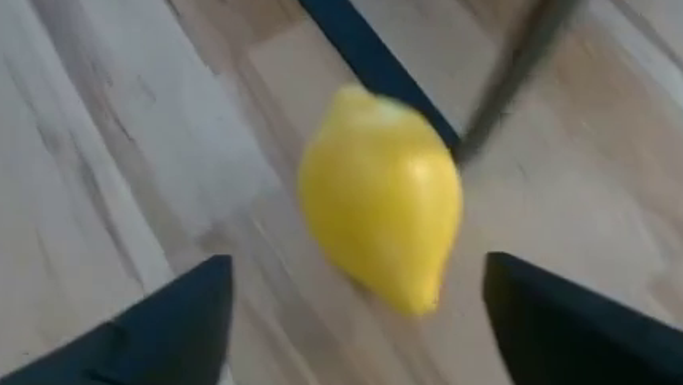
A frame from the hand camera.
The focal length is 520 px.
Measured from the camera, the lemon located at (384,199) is 125 mm away.
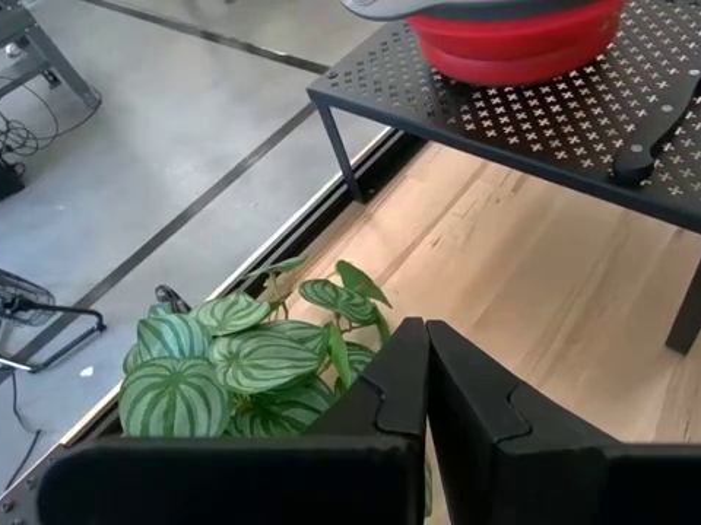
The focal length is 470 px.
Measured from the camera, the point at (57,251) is 2045 mm away.
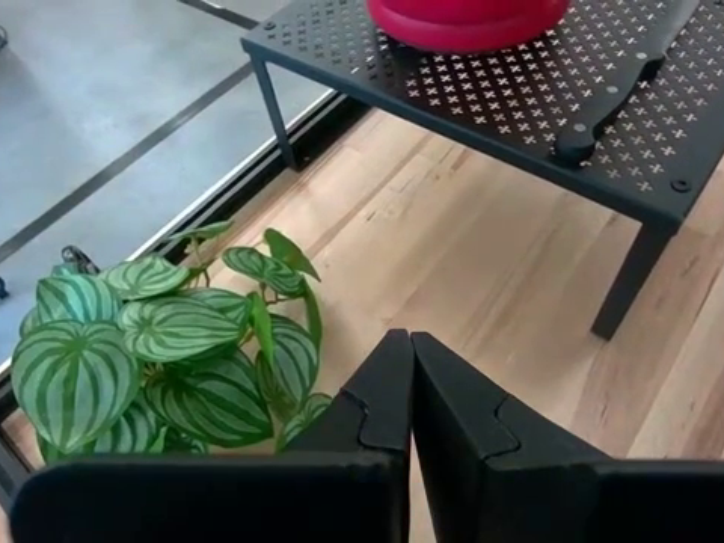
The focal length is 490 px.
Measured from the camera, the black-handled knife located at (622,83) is 277 mm away.
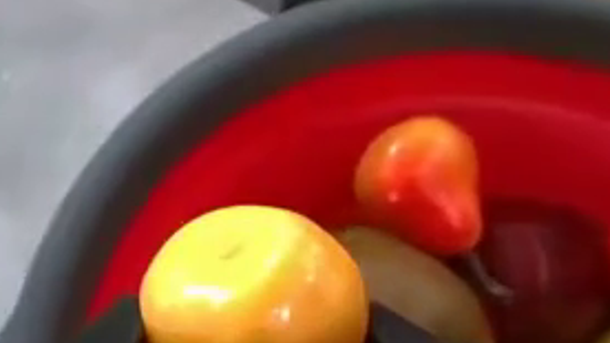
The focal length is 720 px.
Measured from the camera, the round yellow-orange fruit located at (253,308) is 86 mm away.
